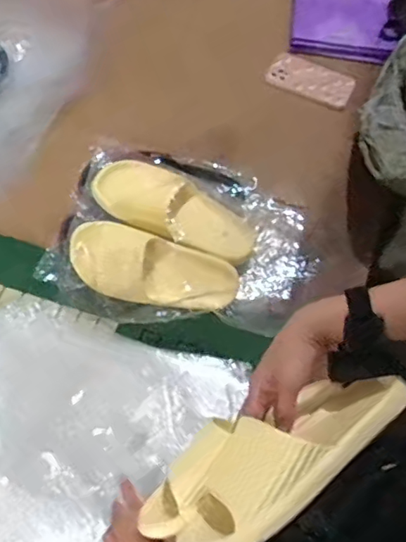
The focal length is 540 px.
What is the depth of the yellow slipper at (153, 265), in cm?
78.7
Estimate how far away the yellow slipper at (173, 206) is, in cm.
81.2
